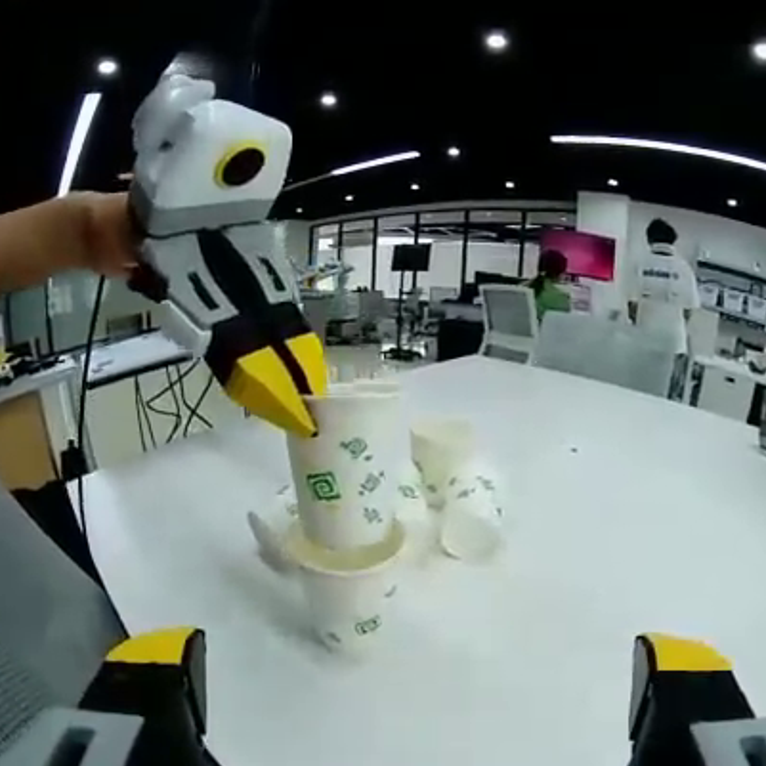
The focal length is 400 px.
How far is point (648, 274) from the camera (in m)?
1.939
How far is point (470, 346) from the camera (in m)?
4.299
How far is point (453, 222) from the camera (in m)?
4.992
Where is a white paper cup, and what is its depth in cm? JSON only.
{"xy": [472, 524], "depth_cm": 34.0}
